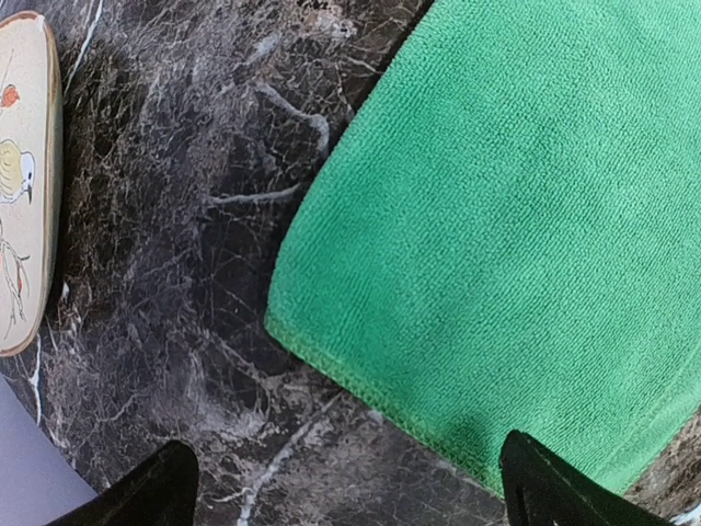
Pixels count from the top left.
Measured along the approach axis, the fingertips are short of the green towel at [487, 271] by 2.9 cm.
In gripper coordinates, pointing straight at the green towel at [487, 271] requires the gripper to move up.
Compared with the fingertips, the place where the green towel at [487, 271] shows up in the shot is higher.
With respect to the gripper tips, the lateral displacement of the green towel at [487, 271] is 3.9 cm right.
